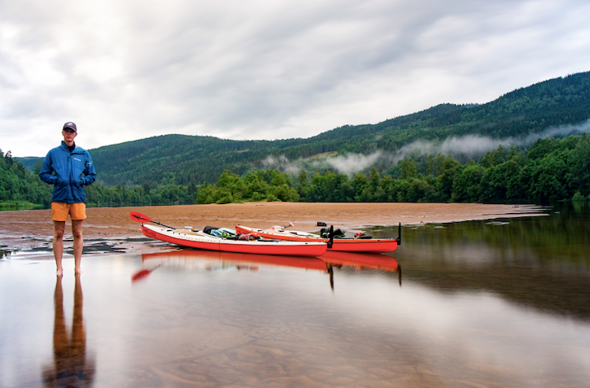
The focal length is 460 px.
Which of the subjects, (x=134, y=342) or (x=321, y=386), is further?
(x=134, y=342)

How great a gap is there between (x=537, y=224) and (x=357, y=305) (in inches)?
963

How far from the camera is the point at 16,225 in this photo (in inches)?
1156

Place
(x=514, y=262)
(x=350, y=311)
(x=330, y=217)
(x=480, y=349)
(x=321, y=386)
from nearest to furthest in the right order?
(x=321, y=386) → (x=480, y=349) → (x=350, y=311) → (x=514, y=262) → (x=330, y=217)

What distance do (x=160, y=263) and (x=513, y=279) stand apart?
9.24 meters

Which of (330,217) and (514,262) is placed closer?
(514,262)

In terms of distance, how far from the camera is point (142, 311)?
300 inches

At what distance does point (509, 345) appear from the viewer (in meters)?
6.13

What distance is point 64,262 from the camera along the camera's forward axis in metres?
12.6

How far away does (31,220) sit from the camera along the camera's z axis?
34639 millimetres

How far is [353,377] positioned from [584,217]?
37034mm

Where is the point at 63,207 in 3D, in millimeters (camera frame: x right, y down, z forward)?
(-5002, 284, 9770)

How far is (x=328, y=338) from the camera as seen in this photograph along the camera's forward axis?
632cm

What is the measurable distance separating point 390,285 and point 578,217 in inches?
1253

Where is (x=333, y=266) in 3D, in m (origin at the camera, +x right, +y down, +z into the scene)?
(1.10, 2.11, 13.50)

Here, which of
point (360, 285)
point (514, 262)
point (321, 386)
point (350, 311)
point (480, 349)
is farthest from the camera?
point (514, 262)

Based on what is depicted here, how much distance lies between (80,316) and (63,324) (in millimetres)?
460

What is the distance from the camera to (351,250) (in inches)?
641

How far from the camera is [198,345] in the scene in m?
5.92

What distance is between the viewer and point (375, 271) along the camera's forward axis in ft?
40.8

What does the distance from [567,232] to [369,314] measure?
1978cm

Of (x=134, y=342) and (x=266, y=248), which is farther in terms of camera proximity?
(x=266, y=248)

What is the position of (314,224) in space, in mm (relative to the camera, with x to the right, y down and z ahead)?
(1350, 2123, 32629)
